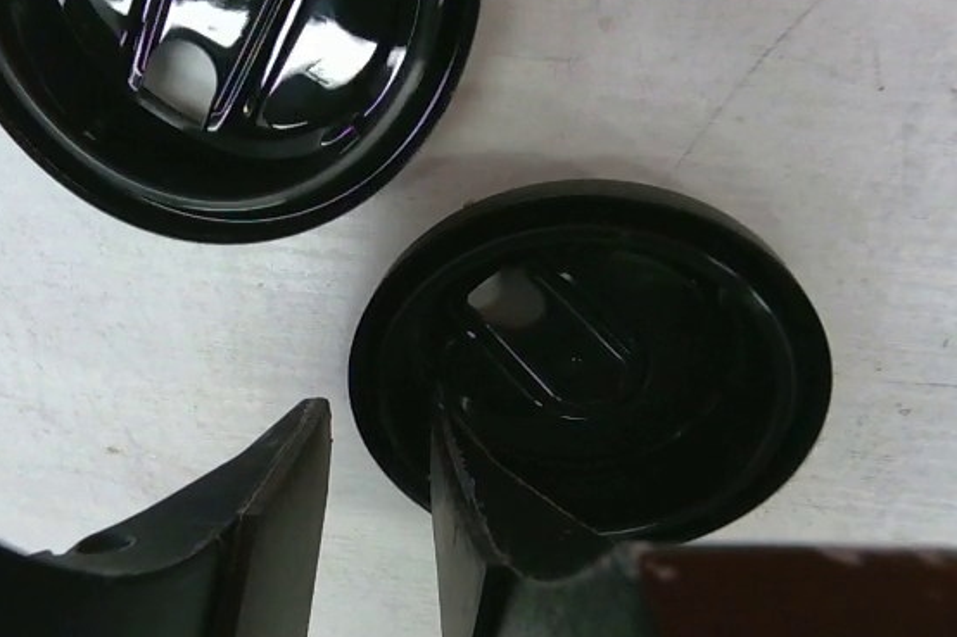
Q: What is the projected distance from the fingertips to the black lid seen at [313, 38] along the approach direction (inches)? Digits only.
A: 1.5
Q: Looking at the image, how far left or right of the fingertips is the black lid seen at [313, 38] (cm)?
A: left 1.1
